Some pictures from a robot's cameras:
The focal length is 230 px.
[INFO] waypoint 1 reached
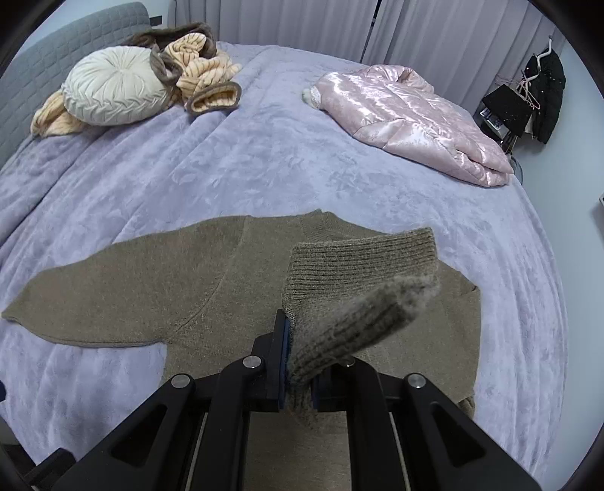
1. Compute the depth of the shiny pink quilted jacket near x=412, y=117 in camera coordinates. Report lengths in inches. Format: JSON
{"answer_in": 16.6}
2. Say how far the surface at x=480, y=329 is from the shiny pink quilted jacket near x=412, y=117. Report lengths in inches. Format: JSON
{"answer_in": 18.4}
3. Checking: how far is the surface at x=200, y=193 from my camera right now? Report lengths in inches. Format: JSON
{"answer_in": 12.4}
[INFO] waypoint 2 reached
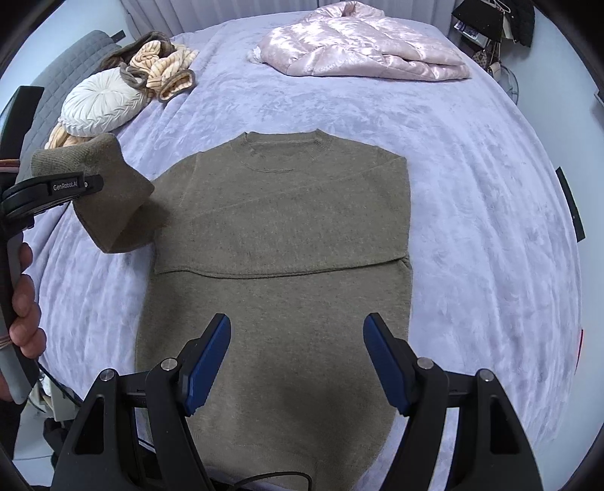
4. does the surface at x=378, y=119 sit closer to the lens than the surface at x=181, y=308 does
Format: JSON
{"answer": false}
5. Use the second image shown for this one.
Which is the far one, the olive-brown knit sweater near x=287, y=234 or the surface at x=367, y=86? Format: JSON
{"answer": "surface at x=367, y=86"}
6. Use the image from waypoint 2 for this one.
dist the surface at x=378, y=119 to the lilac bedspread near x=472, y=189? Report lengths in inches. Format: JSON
{"answer_in": 8.4}
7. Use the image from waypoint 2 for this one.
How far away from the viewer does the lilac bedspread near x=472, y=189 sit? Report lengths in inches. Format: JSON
{"answer_in": 11.8}
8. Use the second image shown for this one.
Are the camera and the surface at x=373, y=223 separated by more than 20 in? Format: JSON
{"answer": false}
